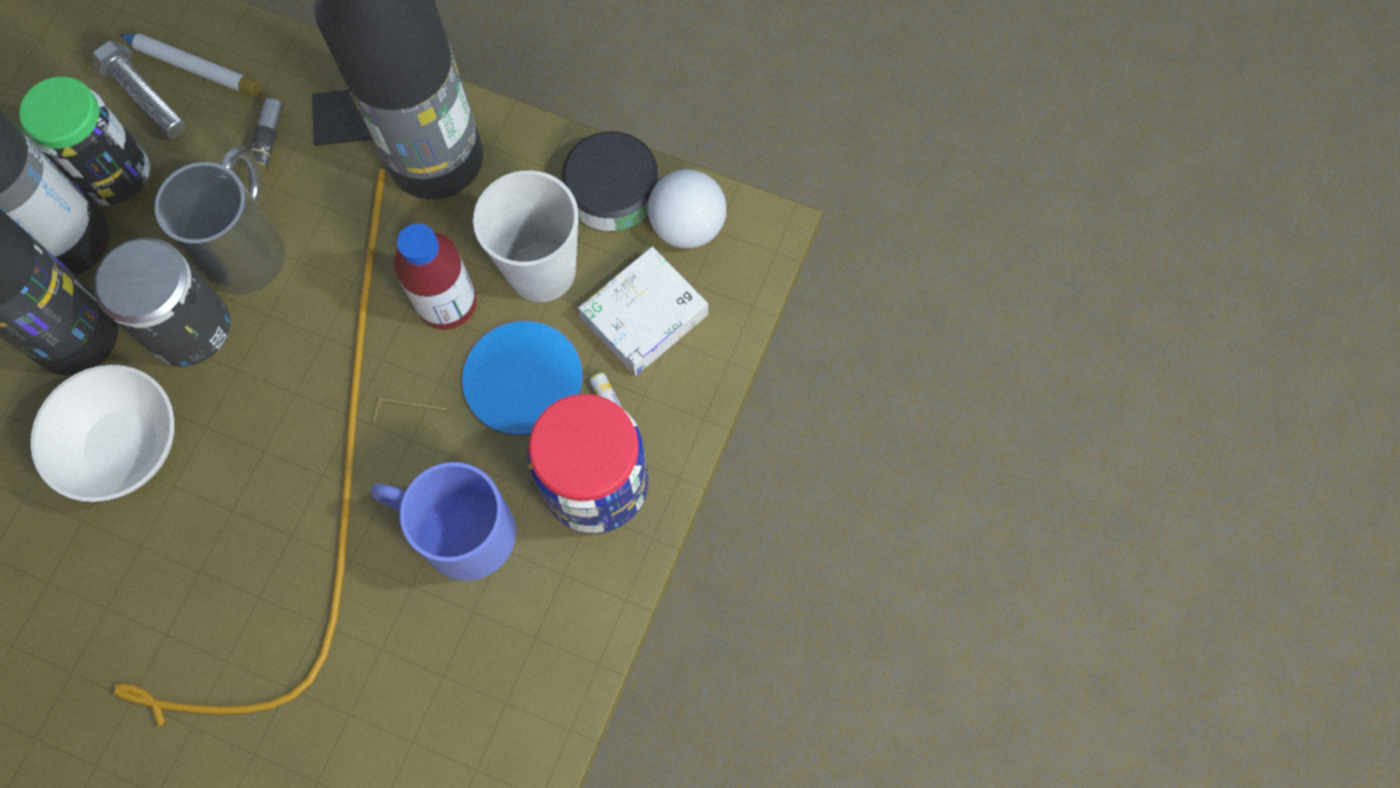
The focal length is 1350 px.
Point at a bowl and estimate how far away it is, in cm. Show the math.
Location: (102, 433)
Edges: (32, 433), (173, 433)
Apparent size = 173 - 32 = 141 px
Physical size ≈ 11.0 cm
Depth = focal length * physical size / apparent size = 1350 * 11.0 / 141 = 105.3 cm
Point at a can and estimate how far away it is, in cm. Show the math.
Location: (162, 302)
Edges: (109, 253), (219, 349)
Apparent size = sqrt((219 - 109)^2 + (349 - 253)^2) = 146 px
Physical size ≈ 12.1 cm
Depth = focal length * physical size / apparent size = 1350 * 12.1 / 146 = 111.9 cm
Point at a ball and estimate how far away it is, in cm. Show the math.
Location: (687, 208)
Edges: (648, 209), (725, 209)
Apparent size = 725 - 648 = 77 px
Physical size ≈ 6.5 cm
Depth = focal length * physical size / apparent size = 1350 * 6.5 / 77 = 114.0 cm
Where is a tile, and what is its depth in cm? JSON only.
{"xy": [337, 119], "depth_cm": 123.7}
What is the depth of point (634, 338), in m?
1.138
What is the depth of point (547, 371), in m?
1.155
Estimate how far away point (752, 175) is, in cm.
193.8
